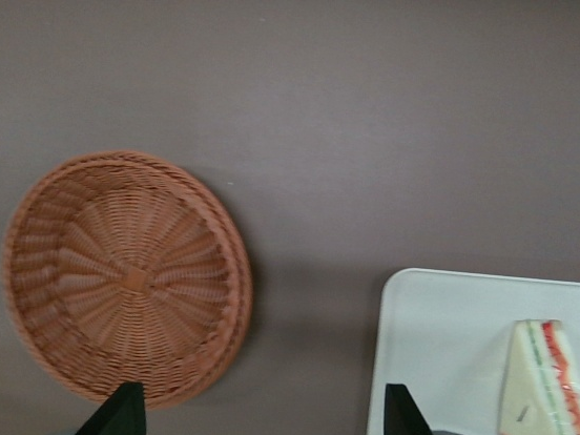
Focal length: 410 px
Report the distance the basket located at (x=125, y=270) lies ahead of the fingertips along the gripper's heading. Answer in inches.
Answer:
12.9 inches
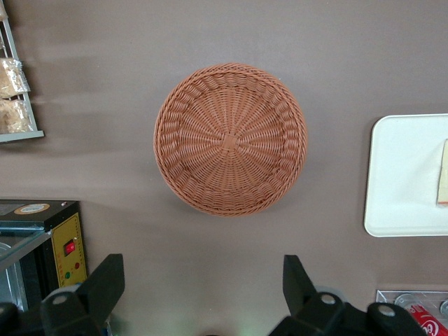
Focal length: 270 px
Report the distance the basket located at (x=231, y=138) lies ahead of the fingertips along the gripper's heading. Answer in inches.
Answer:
15.9 inches
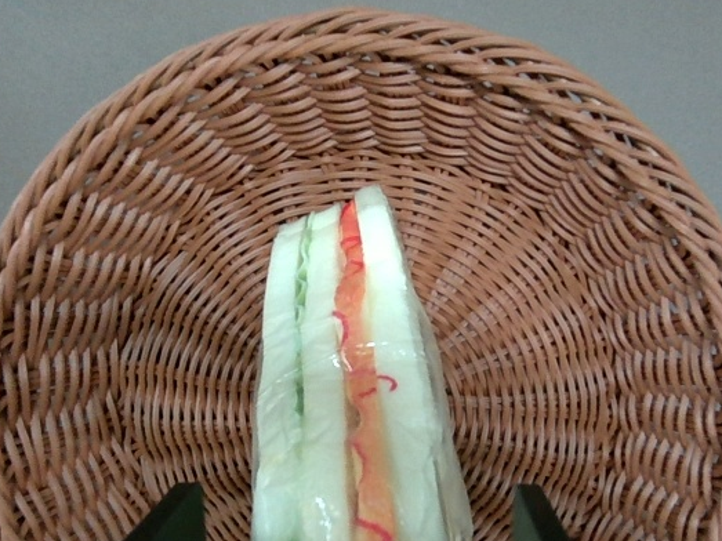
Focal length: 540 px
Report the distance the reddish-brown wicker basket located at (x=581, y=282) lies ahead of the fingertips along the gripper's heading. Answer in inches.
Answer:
3.0 inches
